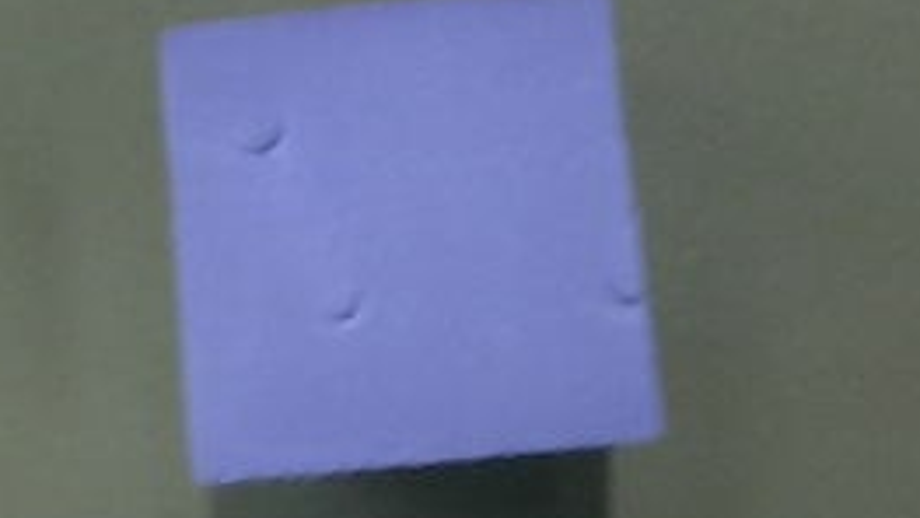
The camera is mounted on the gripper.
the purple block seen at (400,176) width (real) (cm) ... 6.0
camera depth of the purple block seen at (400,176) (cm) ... 21.5
